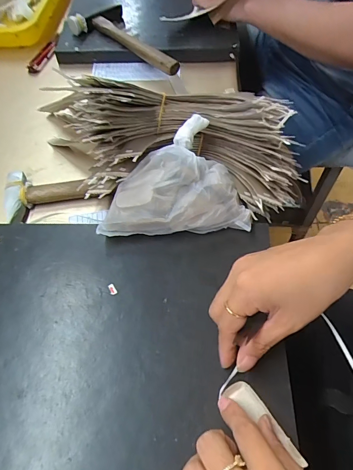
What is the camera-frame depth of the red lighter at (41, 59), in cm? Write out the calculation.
Edges: (56, 42), (28, 72)
True span parallel to the image plane ~ 6.9 cm
Apparent span = sqrt((56 - 28)**2 + (72 - 42)**2) = 41 px
Focal length ~ 340 px
Distance = focal length * true span / apparent span = 340 * 6.9 / 41 = 57.2 cm
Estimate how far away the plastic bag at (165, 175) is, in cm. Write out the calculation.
Edges: (96, 228), (251, 228)
True span parallel to the image plane ~ 17.0 cm
Apparent span = 251 - 96 = 155 px
Distance = focal length * true span / apparent span = 340 * 17.0 / 155 = 37.3 cm
